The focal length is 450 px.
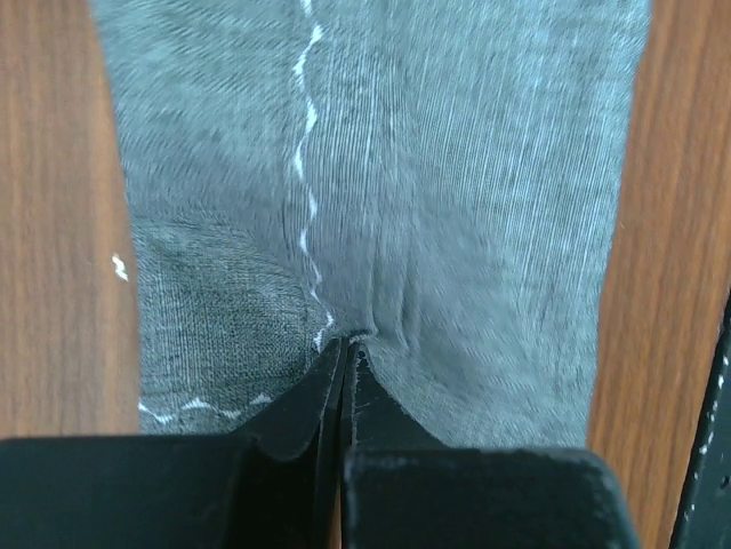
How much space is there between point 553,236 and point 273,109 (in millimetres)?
104

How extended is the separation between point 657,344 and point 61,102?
0.743ft

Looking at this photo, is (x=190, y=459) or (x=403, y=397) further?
(x=403, y=397)

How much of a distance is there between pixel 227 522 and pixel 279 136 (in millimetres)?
121

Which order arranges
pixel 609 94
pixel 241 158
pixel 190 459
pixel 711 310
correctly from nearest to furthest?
pixel 190 459, pixel 241 158, pixel 609 94, pixel 711 310

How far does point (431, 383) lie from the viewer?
0.156 m

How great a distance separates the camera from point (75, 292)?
141 mm

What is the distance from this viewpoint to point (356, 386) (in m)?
0.102

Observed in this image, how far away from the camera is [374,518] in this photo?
30mm

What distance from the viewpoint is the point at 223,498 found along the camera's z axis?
0.033 metres

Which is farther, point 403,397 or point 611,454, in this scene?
point 611,454

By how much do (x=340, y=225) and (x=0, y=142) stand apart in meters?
0.105

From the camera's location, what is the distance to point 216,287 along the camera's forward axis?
14.2cm

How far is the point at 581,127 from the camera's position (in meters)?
0.156

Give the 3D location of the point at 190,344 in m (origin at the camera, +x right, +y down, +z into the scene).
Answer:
(-0.060, 0.022, 0.145)

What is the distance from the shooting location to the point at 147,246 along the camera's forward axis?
0.458 ft

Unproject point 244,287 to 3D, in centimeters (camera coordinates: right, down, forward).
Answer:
(-4.1, 0.3, 14.3)
